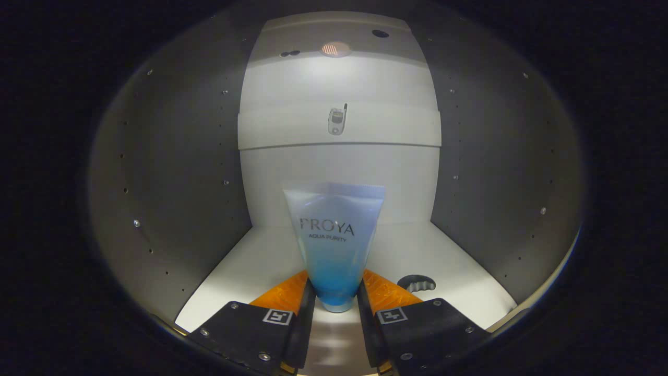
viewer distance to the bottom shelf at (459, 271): 15 cm.
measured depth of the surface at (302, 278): 12 cm.
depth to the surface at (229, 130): 21 cm.
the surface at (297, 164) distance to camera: 25 cm.
